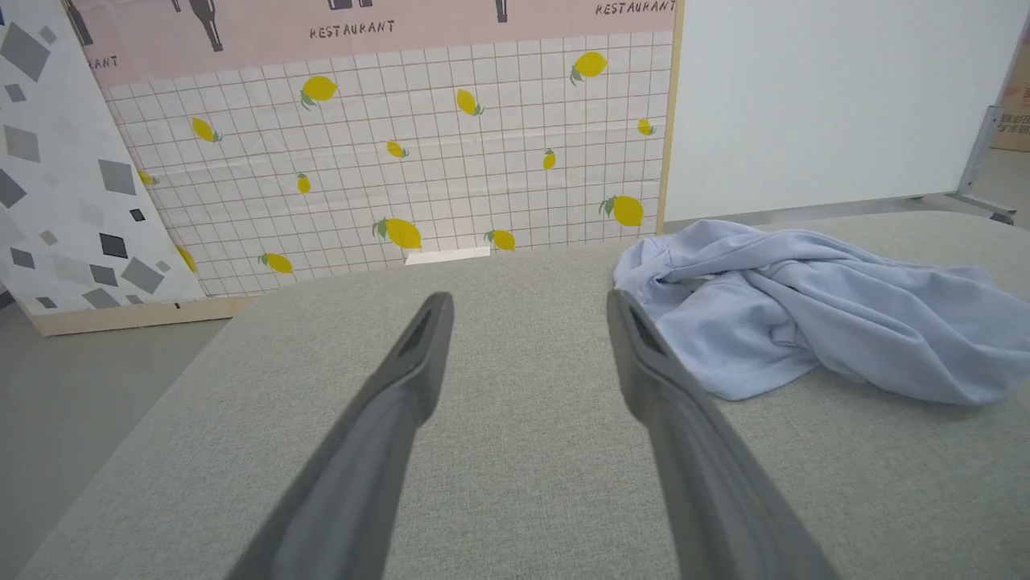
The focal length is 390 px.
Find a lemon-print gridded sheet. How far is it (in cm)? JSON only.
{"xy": [470, 186], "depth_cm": 96.6}
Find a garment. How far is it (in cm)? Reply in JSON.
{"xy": [802, 303], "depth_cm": 27.6}
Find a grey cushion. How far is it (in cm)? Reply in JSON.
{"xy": [531, 500], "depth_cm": 23.3}
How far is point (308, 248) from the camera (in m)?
1.01
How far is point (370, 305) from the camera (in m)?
0.43
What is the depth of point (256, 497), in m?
0.25
